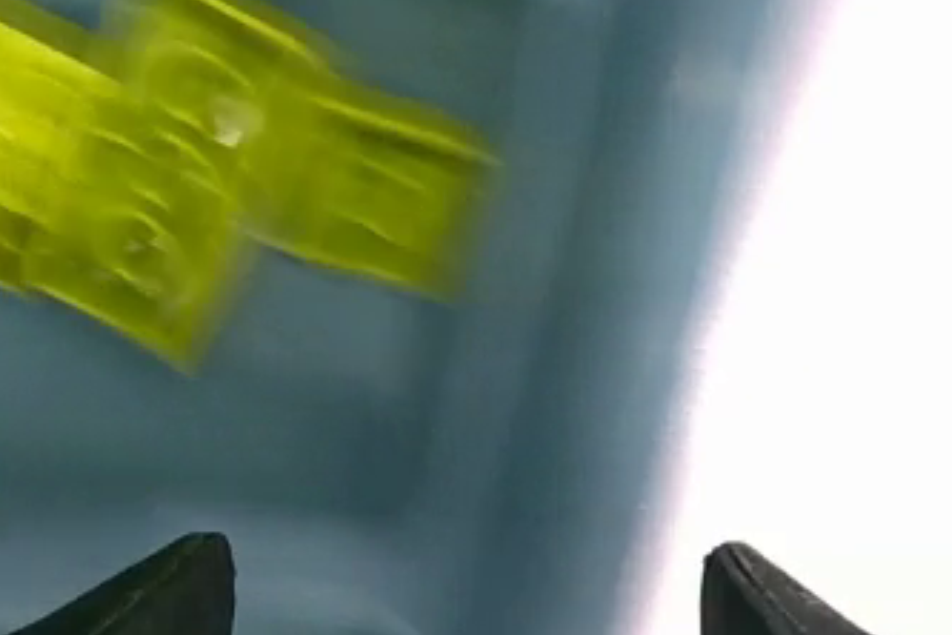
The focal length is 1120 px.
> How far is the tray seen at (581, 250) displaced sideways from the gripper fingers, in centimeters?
2.4 to the right
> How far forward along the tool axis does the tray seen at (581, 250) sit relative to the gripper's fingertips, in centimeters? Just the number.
11.6
